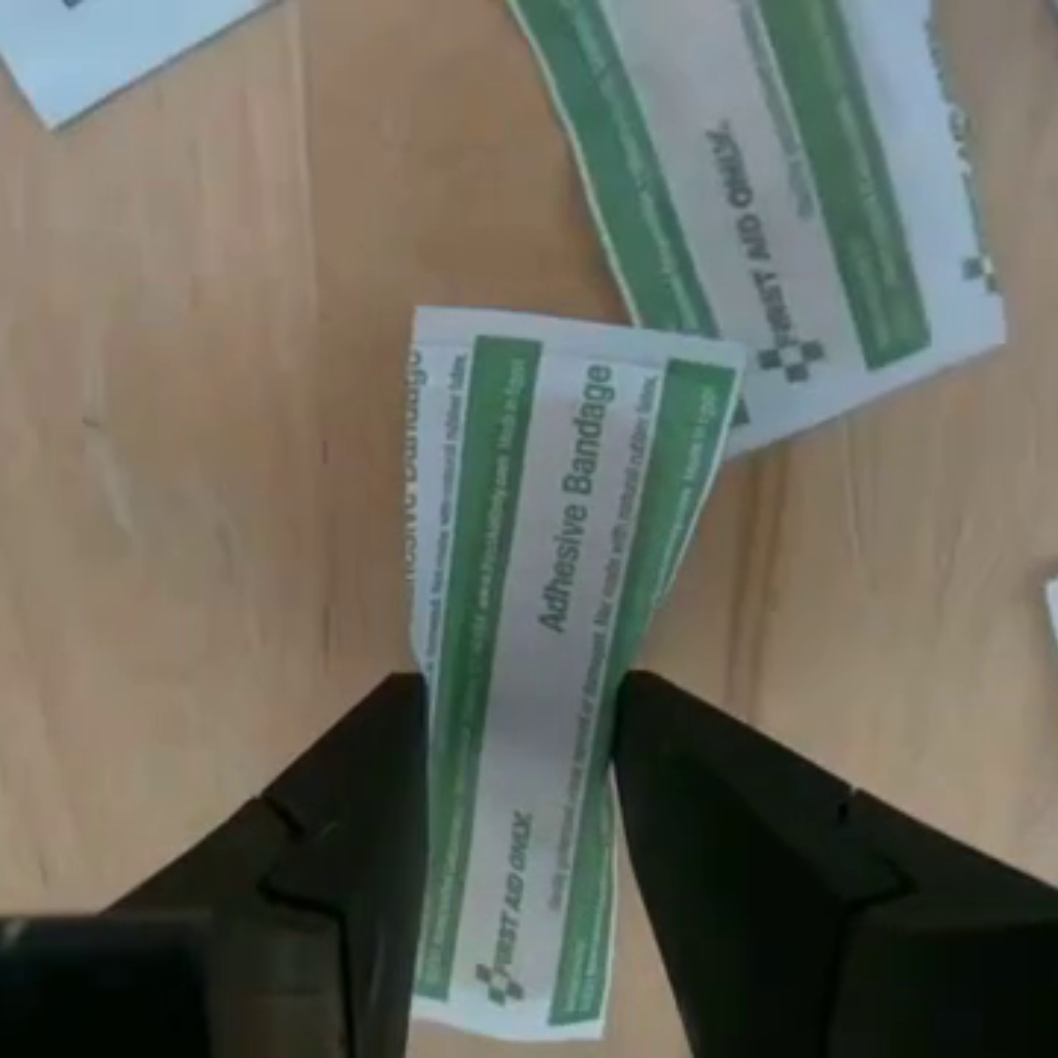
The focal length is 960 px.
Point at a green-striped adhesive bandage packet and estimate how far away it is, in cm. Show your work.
Position in the image: (759, 113)
Endpoints: (604, 236), (952, 102)
Span in pixels = √((952 − 604)² + (236 − 102)²) = 373 px
Actual span ≈ 3.3 cm
Distance from the camera = focal length × actual span / span in pixels = 960 × 3.3 / 373 = 8.5 cm
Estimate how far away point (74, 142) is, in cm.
9.3
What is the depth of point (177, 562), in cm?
11.1
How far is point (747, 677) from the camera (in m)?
0.112
